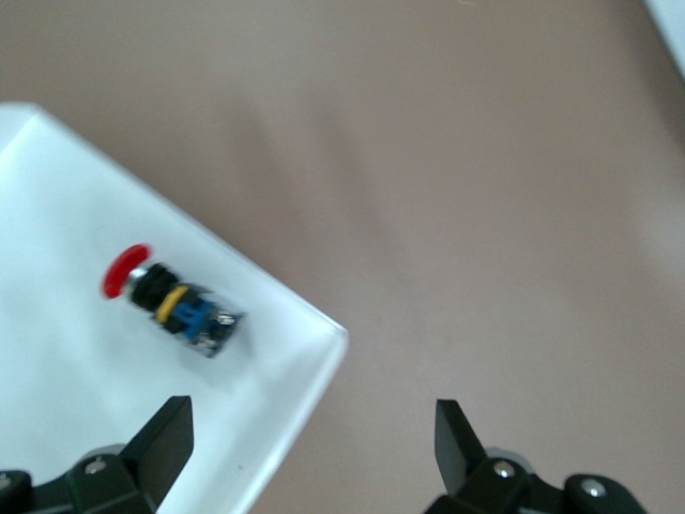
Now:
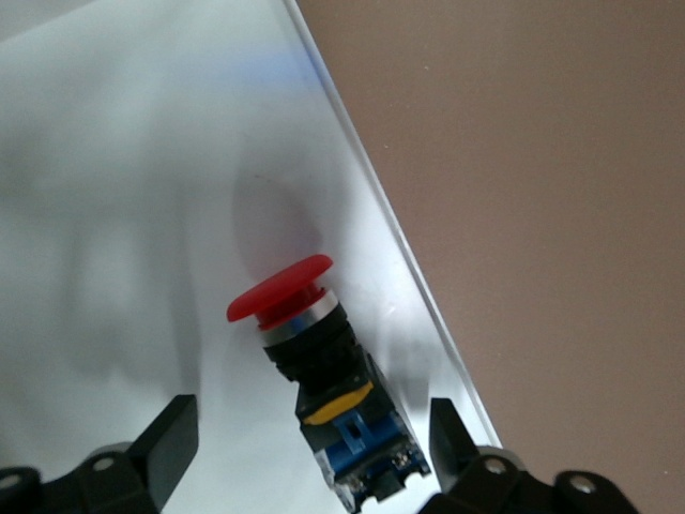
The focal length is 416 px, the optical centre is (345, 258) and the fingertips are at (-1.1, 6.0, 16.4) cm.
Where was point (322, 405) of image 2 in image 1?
[162, 307]
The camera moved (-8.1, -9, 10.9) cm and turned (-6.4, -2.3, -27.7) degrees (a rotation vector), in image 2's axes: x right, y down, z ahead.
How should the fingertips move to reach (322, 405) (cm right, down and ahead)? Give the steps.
Match in image 1: (162, 307)
Lens distortion: small
With the camera's turn undone = (162, 307) rotated by (6.4, 2.3, 27.7) degrees = (189, 176)
Disparity in y = 176 - 405 = -229 px
Pixels from centre = 176 - 258 = -82 px
Depth = (focal length * move down - pixels from centre * move ahead) / disparity = (416 * (-9) - (-82) * 10.9) / (-229) = (-3744 - (-893.8)) / (-229) = -2850.2 / (-229) = 12.4 cm
Right of the camera = (x - centre x) * depth / focal length = (322 - 345) * 12.4 / 416 = -0.7 cm
Down from the camera = (y - centre y) * depth / focal length = (405 - 258) * 12.4 / 416 = 4.4 cm
From the fingertips = (right, down, depth) - fingertips = (-0.7, 4.4, 12.4) - (-1.1, 6.0, 16.4) = (0.4, -1.6, -4.0) cm
Between the fingers? no
